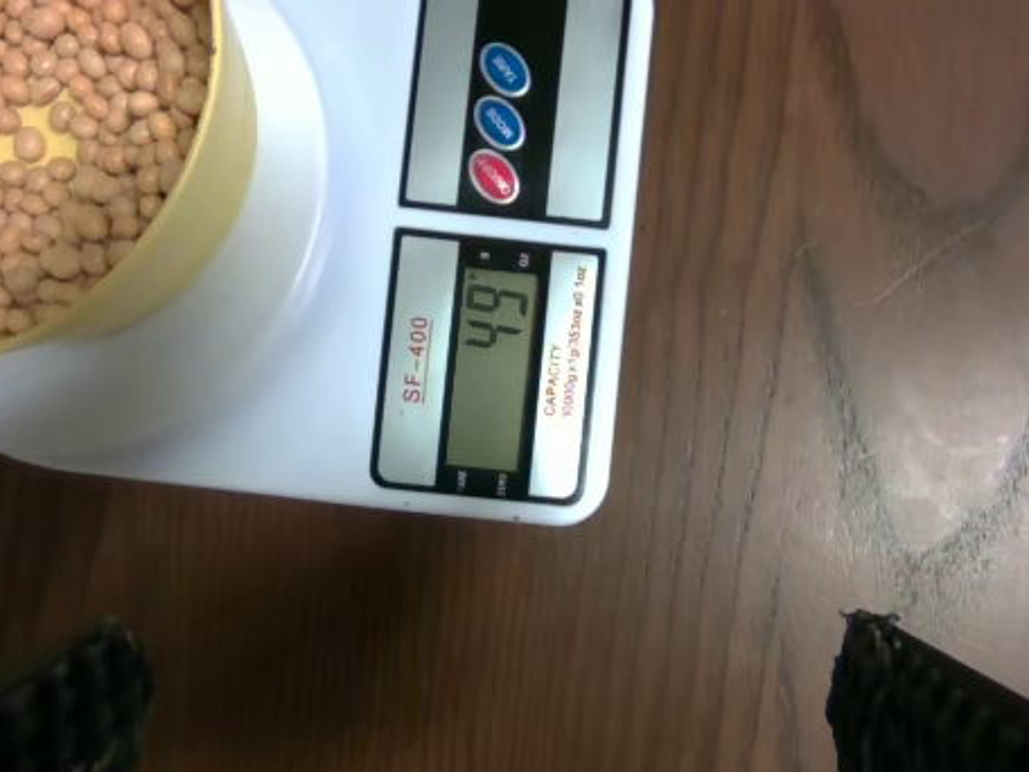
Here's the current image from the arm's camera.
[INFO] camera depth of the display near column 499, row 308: 19.6 cm
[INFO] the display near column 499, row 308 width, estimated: 2.0 cm
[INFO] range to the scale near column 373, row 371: 19.4 cm
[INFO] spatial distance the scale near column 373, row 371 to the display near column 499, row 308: 3.8 cm
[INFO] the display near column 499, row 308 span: 5.2 cm
